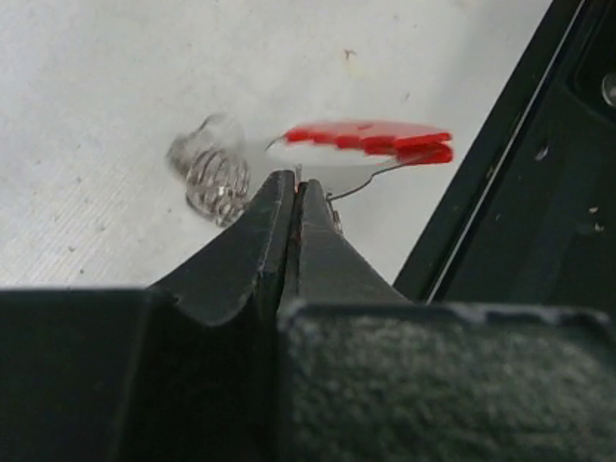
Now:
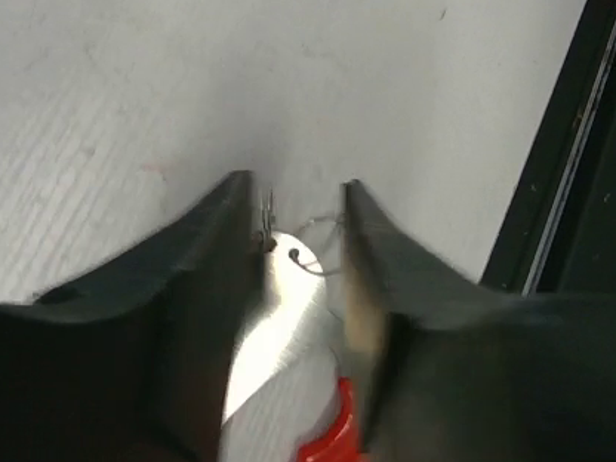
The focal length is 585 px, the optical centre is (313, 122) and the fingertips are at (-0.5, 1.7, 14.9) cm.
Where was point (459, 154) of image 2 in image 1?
[408, 179]
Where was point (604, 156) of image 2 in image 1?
[501, 194]
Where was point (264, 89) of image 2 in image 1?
[302, 124]
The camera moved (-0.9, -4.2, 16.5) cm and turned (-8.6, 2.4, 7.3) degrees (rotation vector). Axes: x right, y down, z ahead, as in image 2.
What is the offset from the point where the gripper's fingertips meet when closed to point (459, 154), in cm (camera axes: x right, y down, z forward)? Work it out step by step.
Match in image 1: (408, 179)
Lens distortion: small
Without the rotation = (408, 179) rotated by (8.6, -2.4, -7.3) degrees = (384, 80)
Shift in x = 384 - 459 = -75 px
Pixels from centre = 384 - 313 = 71 px
Depth = (focal length * move right - pixels from centre * move ahead) / shift = (585 * (-0.9) - 71 * 16.5) / (-75) = (-526.5 - 1171.5) / (-75) = -1698 / (-75) = 22.6 cm
Right of the camera = (x - centre x) * depth / focal length = (459 - 313) * 22.6 / 585 = 5.6 cm
Down from the camera = (y - centre y) * depth / focal length = (154 - 122) * 22.6 / 585 = 1.2 cm
From the fingertips = (right, down, depth) - fingertips = (5.6, 1.2, 22.6) - (-0.5, 1.7, 14.9) = (6.1, -0.5, 7.7) cm
Between the fingers? no
